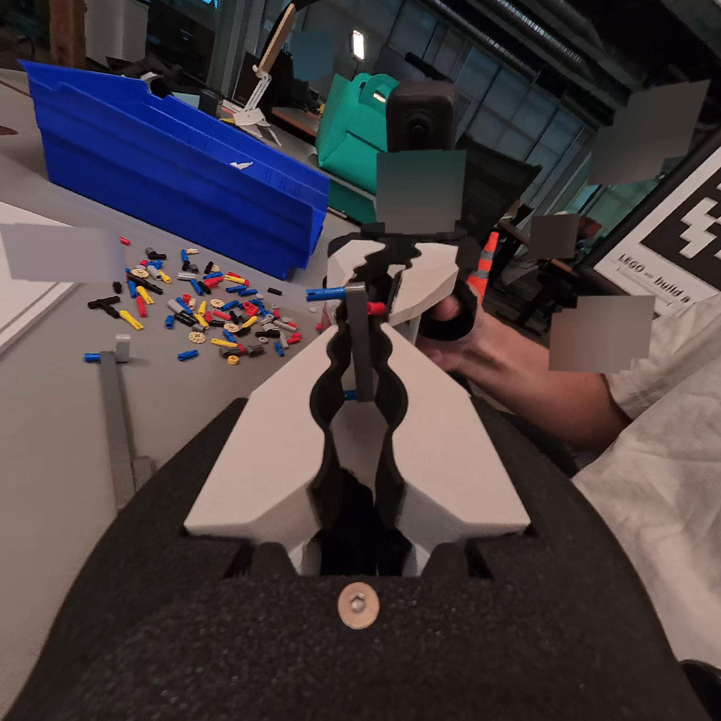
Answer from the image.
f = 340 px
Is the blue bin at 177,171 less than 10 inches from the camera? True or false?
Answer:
False.
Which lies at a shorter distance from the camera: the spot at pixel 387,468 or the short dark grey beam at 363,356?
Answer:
The spot at pixel 387,468.
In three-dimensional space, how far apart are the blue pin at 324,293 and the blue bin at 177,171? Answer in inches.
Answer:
13.1 inches.
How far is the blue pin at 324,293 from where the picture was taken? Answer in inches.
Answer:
5.4 inches.
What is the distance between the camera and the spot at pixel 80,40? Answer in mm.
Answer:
3152 millimeters.
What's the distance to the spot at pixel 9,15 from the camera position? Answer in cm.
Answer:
364.7 centimeters.
